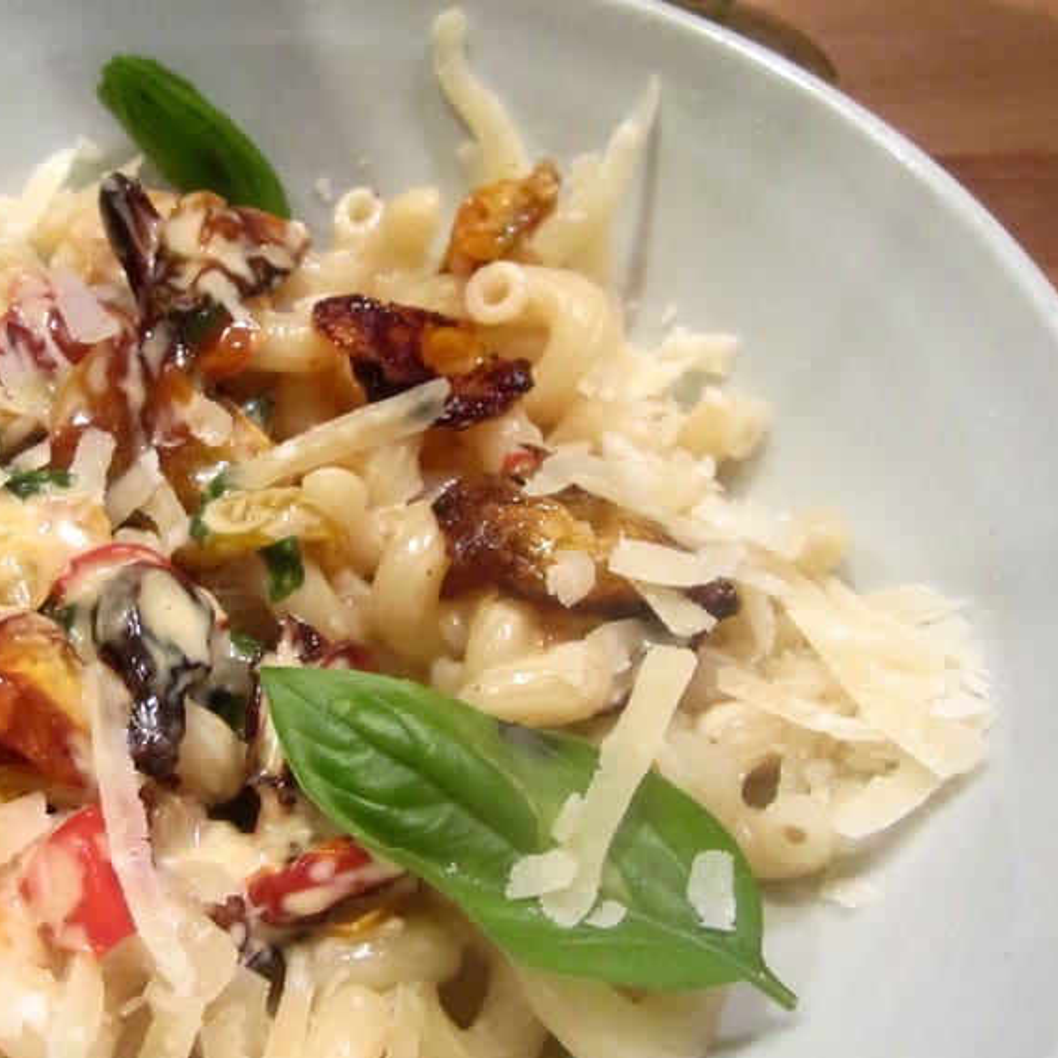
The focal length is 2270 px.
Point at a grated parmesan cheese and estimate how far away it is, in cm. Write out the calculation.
Pixel: (616, 778)
Endpoints: (556, 923), (675, 648)
Apparent size = √((675 - 556)² + (923 - 648)²) = 300 px
Actual size ≈ 2.9 cm
Depth = focal length · actual size / apparent size = 2270 · 2.9 / 300 = 21.9 cm
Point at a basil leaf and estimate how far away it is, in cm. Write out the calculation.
Pixel: (504, 817)
Endpoints: (263, 687), (794, 995)
Apparent size = √((794 - 263)² + (995 - 687)²) = 614 px
Actual size ≈ 5.9 cm
Depth = focal length · actual size / apparent size = 2270 · 5.9 / 614 = 21.8 cm
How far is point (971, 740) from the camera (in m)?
0.235
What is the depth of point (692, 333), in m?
0.283
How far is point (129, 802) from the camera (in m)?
0.223
